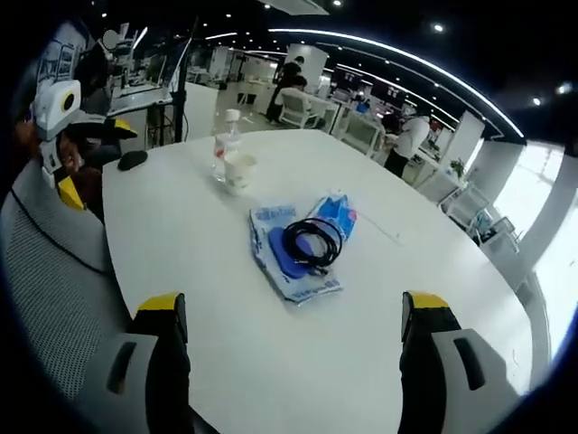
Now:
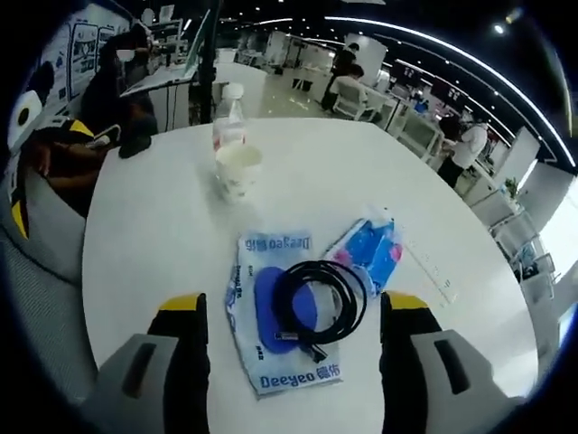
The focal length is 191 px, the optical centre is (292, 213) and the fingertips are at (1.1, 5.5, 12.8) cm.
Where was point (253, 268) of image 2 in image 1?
[264, 229]
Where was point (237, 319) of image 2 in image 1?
[264, 260]
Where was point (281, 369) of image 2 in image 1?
[302, 287]
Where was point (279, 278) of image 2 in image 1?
[283, 232]
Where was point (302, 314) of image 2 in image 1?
[305, 249]
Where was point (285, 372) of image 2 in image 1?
[306, 288]
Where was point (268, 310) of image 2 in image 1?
[283, 252]
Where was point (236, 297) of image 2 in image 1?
[259, 248]
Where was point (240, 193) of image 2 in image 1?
[243, 186]
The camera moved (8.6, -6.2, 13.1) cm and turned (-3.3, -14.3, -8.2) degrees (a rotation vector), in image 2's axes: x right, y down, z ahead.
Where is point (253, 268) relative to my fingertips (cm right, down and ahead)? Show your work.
Same point in image 1: (264, 229)
Lens distortion: small
With the camera's turn undone = (264, 229) rotated by (3.3, 14.3, 8.2) degrees = (311, 217)
Shift in x = 311 - 253 = 58 px
Pixels from centre = 311 - 292 = 19 px
Depth = (focal length × move right - pixels from centre × move ahead) / shift = (191 × 8.6 - 19 × 13.1) / 58 = (1642.6 - 248.9) / 58 = 1393.7 / 58 = 24.0 cm
Right of the camera ≈ -5.1 cm
Down from the camera ≈ 7.3 cm
Offset = (right, down, depth) - fingertips = (-5.1, 7.3, 24.0) - (1.1, 5.5, 12.8) = (-6.2, 1.8, 11.2) cm
Would closing now pinch that exact spot? no
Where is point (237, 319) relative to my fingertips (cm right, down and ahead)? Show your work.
Same point in image 1: (264, 260)
Lens distortion: too large to triangulate
Depth by eye ≈ 18.7 cm
Right of the camera ≈ -6.3 cm
Down from the camera ≈ 12.1 cm
Offset = (right, down, depth) - fingertips = (-6.3, 12.1, 18.7) - (1.1, 5.5, 12.8) = (-7.4, 6.6, 5.9) cm
Would closing now pinch that exact spot? no
